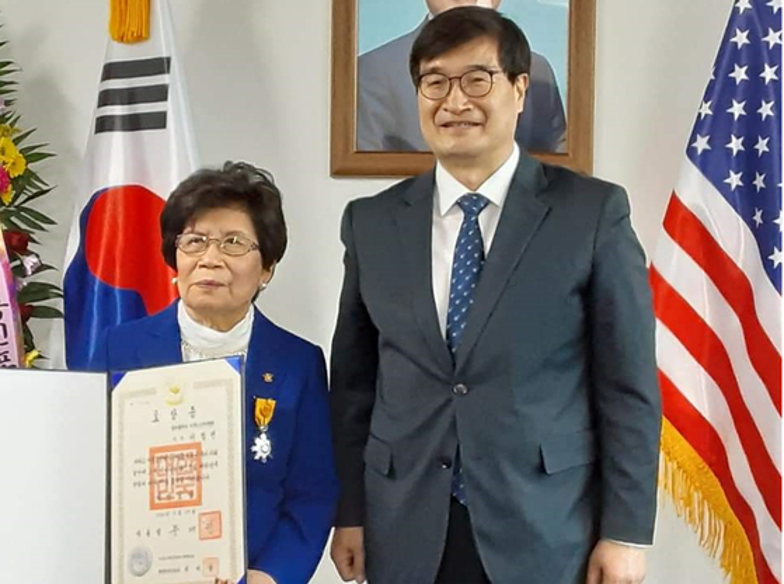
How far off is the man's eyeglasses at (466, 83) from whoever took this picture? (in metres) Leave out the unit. 2.42
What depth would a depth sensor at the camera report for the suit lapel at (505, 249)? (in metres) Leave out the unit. 2.39
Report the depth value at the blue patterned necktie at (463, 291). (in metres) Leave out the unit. 2.40
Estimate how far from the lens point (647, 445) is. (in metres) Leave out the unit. 2.35
